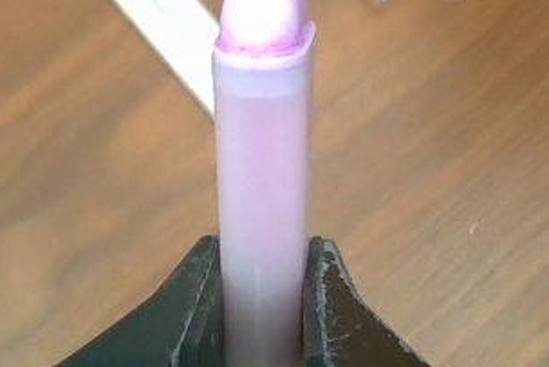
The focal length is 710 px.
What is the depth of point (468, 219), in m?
0.307
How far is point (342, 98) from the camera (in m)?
0.314
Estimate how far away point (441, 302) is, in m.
0.298
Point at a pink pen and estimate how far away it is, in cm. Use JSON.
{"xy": [264, 49], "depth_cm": 9.6}
